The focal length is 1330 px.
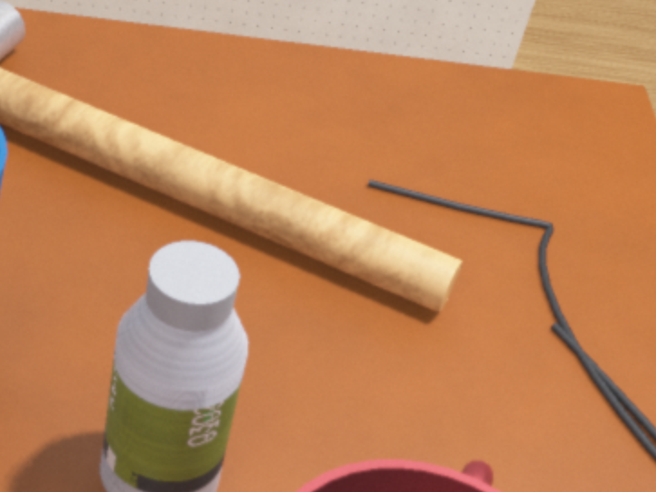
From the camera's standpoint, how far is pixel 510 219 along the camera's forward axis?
26.05 inches

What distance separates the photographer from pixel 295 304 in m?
0.591

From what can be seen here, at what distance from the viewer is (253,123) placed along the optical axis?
2.249 ft

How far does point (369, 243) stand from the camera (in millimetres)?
595
